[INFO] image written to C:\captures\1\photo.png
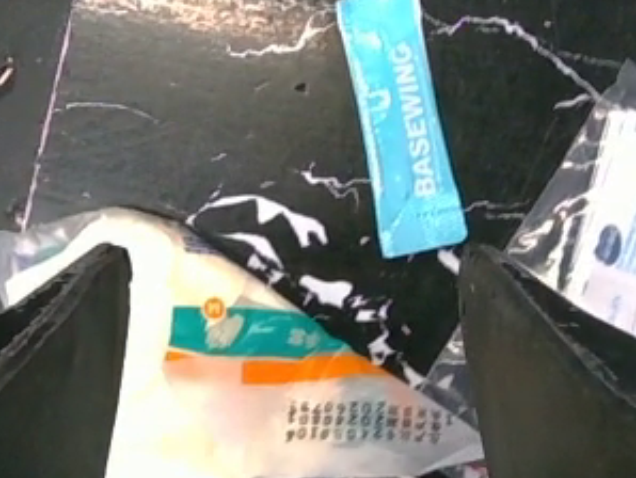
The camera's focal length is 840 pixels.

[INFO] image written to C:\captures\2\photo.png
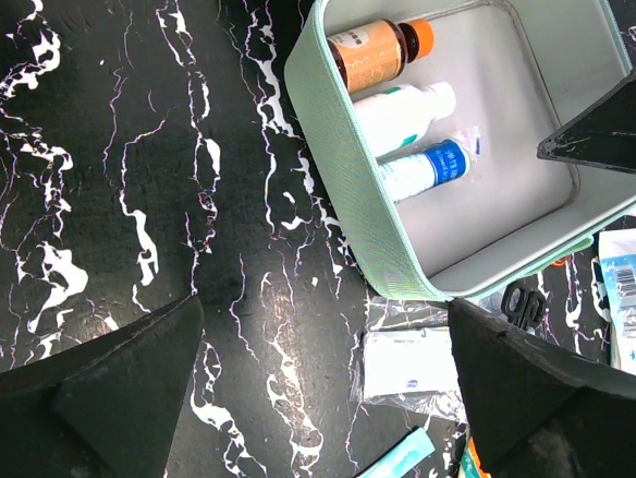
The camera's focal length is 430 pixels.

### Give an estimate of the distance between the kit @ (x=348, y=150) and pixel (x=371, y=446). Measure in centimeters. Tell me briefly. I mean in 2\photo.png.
About 23.2 centimetres, straight-line.

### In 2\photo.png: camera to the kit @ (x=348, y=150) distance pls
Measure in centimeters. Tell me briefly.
Close to 28.0 centimetres.

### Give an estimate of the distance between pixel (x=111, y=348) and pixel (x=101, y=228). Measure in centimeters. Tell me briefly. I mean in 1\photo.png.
Roughly 10.1 centimetres.

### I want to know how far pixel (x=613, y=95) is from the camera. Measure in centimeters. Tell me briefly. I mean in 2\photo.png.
Roughly 28.5 centimetres.

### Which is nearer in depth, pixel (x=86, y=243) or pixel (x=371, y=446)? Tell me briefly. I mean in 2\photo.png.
Pixel (x=86, y=243), by the look of it.

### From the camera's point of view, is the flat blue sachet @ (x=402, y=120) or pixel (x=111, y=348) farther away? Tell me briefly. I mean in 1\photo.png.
I think the flat blue sachet @ (x=402, y=120).

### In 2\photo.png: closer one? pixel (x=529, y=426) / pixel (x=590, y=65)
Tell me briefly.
Pixel (x=529, y=426) is closer.

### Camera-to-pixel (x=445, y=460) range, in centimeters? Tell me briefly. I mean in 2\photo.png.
Looks like 35.2 centimetres.

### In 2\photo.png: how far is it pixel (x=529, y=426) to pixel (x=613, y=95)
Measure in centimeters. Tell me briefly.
roughly 28.7 centimetres

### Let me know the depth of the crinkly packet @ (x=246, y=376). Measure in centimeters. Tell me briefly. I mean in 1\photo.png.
Estimated at 22.6 centimetres.

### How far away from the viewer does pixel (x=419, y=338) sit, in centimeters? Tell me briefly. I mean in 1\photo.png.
24.1 centimetres.

